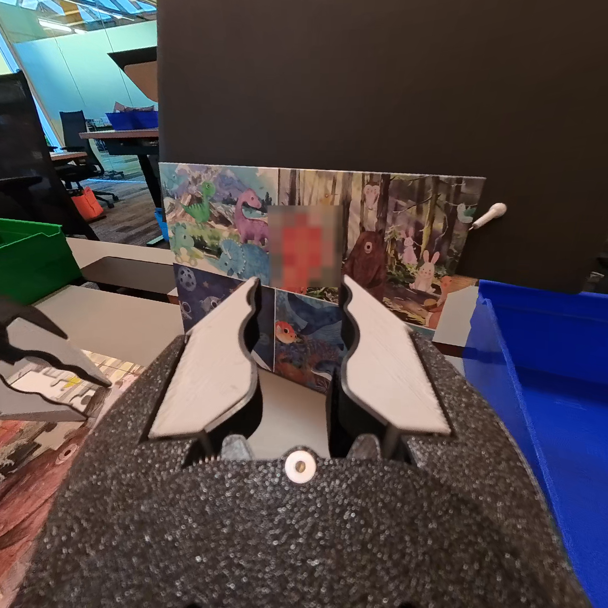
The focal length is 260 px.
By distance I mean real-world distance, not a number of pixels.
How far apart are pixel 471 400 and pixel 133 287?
0.551 m

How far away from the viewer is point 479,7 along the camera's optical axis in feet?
0.553

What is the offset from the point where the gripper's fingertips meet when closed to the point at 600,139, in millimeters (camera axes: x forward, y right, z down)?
(8, 188, -88)

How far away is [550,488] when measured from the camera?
0.122m

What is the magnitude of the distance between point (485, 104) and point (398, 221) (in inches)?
3.83

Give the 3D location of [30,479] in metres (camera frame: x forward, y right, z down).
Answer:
(0.226, -0.242, 0.156)

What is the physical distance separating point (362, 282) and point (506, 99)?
0.155 meters

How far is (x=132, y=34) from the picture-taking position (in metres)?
3.172

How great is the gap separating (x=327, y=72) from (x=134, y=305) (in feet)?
1.391

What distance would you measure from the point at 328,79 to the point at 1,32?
6.201 m

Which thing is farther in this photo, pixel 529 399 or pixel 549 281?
pixel 529 399

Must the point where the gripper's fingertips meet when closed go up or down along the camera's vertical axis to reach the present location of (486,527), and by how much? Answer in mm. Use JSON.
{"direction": "down", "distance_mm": 53}

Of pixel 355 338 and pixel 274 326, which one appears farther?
pixel 274 326

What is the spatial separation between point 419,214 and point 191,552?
0.200m

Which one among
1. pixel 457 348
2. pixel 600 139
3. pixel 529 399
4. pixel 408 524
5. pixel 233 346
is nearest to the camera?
pixel 408 524

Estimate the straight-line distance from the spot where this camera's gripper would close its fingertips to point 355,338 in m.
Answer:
0.066

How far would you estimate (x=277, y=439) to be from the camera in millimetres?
247

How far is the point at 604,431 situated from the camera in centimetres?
23.9

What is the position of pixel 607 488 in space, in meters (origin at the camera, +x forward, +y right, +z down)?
(0.204, 0.242, 0.148)

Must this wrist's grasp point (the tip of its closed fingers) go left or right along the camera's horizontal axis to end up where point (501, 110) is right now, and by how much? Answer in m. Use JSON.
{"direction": "right", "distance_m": 0.137}

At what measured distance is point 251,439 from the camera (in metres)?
0.248

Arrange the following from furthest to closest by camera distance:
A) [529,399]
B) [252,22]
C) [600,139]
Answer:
[529,399] > [252,22] > [600,139]

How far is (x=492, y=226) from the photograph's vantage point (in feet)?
0.639

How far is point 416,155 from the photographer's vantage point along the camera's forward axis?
20.2 centimetres

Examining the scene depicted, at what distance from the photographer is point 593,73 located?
0.155 metres

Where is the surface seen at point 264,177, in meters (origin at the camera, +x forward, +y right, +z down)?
(0.224, -0.035, -0.111)

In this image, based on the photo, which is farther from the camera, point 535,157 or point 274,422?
point 274,422
